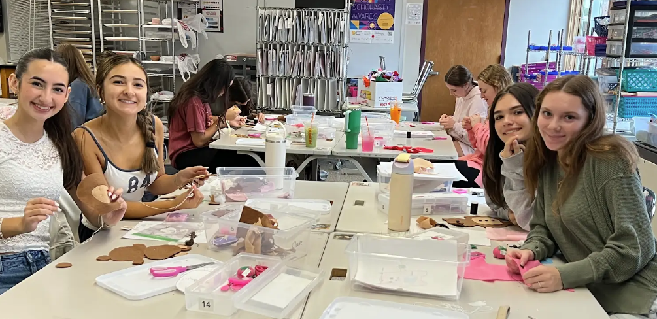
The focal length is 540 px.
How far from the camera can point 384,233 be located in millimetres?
1803

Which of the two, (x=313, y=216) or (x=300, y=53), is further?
(x=300, y=53)

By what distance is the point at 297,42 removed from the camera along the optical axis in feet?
18.9

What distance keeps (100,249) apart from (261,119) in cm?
288

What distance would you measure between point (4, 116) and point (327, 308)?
154 cm

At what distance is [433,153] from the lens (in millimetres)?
3299

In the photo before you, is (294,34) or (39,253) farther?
(294,34)

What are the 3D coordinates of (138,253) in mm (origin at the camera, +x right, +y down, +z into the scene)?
(-562, 277, 1584)

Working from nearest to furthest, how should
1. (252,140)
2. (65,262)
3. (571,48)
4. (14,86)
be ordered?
(65,262)
(14,86)
(252,140)
(571,48)

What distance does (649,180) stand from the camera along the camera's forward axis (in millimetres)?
3531

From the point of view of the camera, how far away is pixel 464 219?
198cm

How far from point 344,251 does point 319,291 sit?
0.82ft

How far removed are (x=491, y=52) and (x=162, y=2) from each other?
4069mm

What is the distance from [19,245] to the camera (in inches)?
69.4

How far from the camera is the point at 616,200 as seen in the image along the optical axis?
4.82 ft

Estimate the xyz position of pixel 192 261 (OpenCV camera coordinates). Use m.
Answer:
(-0.39, 0.29, 1.53)

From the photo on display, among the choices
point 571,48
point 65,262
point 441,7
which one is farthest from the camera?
point 441,7

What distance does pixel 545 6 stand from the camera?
650 cm

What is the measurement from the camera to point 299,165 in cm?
404

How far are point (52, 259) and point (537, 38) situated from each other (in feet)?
20.3

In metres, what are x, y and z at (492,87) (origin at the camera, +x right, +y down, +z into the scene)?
(1.11, -0.49, 3.64)

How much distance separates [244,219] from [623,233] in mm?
1056

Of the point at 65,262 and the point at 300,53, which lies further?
the point at 300,53
